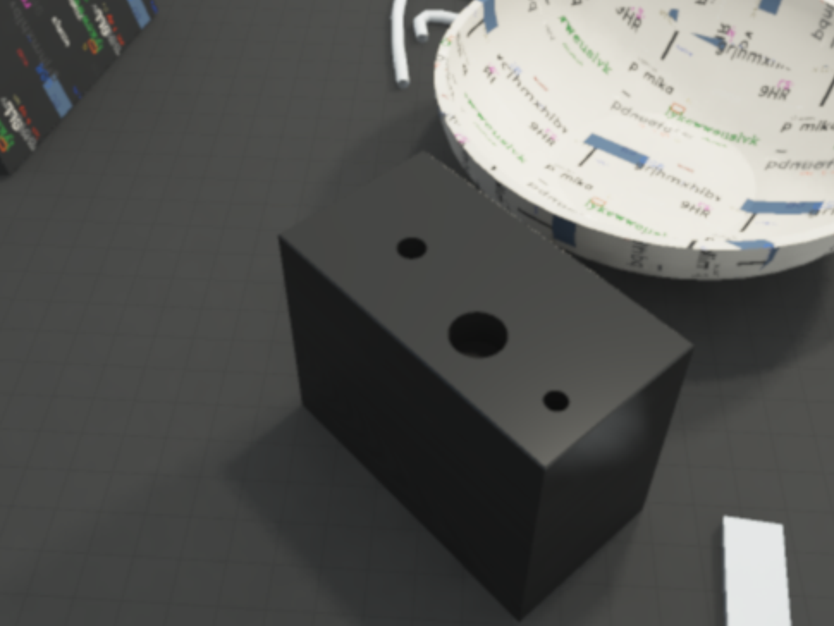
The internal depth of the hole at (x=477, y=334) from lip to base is 0.012m.
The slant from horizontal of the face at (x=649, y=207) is 0°.
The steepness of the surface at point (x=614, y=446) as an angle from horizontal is 90°.
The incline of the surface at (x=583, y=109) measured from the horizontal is 26°.
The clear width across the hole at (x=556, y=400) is 0.006m.
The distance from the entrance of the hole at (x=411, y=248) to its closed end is 0.007m.
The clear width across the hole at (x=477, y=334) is 0.015m.
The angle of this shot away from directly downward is 41°.
